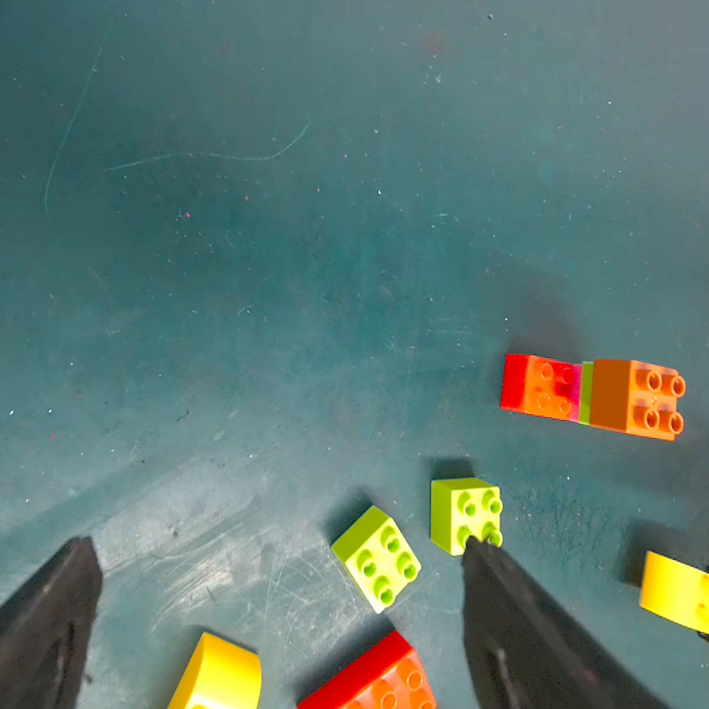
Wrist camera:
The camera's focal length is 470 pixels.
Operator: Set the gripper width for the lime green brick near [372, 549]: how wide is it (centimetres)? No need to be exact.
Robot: 3
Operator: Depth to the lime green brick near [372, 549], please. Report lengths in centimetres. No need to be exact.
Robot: 23
